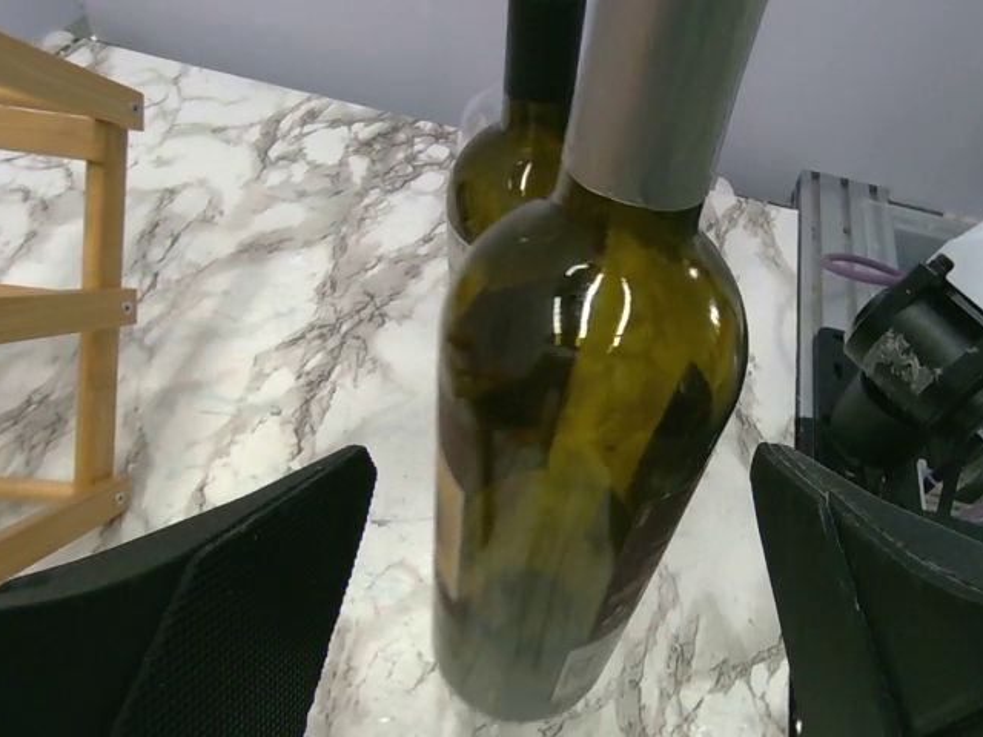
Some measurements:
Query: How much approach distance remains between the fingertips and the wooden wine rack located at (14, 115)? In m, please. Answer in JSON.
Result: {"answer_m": 0.219}
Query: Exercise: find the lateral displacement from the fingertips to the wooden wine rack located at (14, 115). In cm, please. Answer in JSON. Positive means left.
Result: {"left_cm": 26.8}
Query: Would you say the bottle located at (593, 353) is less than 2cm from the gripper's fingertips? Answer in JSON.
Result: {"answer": false}
